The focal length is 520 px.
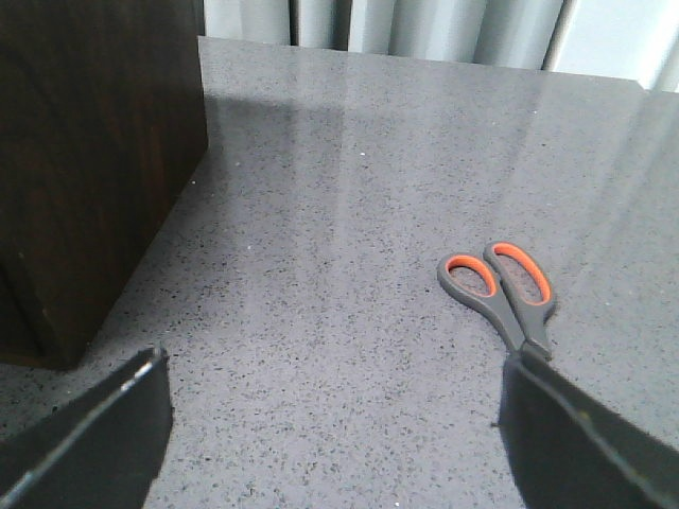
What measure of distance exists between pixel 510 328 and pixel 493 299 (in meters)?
0.024

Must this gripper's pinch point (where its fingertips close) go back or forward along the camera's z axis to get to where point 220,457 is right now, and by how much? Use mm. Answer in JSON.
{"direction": "forward", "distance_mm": 153}

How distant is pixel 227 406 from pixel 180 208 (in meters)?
0.184

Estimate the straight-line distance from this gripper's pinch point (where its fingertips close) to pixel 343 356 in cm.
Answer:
20.9

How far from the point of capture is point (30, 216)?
9.39 inches

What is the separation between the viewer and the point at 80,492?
7.7 cm

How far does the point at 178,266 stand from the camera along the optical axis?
0.368 metres

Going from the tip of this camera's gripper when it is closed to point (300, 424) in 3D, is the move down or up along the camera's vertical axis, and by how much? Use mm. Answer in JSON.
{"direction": "down", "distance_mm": 68}

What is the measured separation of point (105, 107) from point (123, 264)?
0.341ft

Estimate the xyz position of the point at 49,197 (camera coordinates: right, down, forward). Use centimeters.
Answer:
(-14.1, -2.2, 25.1)

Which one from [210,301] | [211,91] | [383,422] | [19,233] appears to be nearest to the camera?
[19,233]

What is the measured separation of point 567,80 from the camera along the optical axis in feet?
2.162

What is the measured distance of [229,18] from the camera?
2.201ft

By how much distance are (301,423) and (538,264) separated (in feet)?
0.690

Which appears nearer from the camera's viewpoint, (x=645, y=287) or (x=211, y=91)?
(x=645, y=287)

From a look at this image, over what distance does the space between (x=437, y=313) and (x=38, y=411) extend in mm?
243

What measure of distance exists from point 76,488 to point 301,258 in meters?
0.311

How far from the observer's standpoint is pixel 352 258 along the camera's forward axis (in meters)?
0.390

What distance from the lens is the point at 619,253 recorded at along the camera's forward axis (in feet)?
1.366

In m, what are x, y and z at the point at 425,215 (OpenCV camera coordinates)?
(0.069, -0.023, 0.435)

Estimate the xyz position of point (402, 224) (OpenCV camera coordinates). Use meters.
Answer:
(0.048, -0.016, 0.425)

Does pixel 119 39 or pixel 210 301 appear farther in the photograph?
pixel 210 301

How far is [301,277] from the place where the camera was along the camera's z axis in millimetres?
372

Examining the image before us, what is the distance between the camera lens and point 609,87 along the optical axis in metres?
0.651

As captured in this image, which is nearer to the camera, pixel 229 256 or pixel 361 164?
pixel 229 256

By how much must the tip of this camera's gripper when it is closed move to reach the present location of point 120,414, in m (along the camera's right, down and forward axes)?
(-0.039, -0.003, -0.028)

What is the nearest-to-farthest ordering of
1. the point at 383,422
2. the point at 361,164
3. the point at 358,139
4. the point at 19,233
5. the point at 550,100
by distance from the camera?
the point at 19,233 < the point at 383,422 < the point at 361,164 < the point at 358,139 < the point at 550,100
